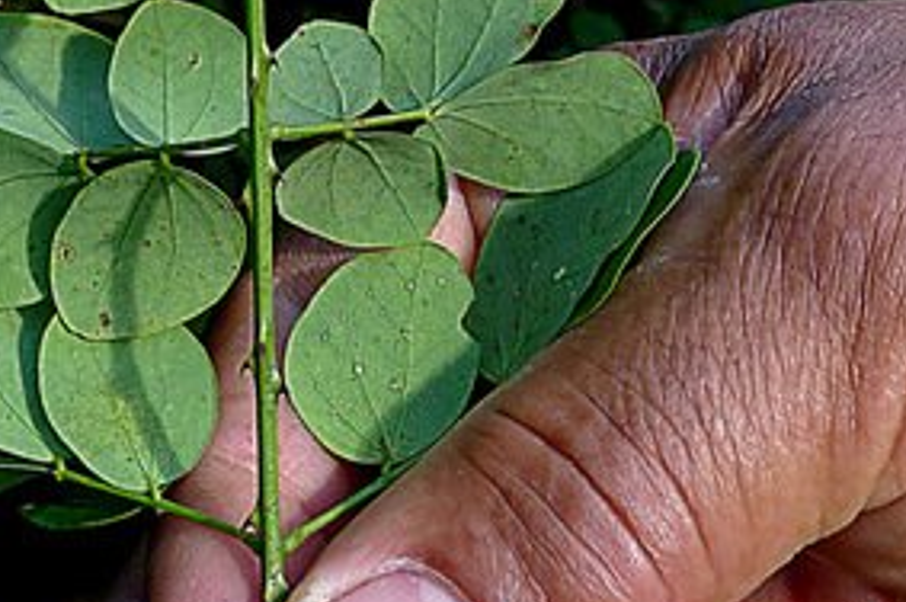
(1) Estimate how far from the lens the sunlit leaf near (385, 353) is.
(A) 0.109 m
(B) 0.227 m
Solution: B
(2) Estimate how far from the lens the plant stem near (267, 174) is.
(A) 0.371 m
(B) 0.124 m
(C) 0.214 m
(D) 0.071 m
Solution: C
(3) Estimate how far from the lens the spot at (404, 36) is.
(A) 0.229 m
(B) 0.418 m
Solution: A
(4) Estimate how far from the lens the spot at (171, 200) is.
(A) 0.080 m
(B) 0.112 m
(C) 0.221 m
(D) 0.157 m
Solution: C
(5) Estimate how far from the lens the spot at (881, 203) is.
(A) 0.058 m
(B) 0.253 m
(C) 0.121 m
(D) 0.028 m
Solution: B
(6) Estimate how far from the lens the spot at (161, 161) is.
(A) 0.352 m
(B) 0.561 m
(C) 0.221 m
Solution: C
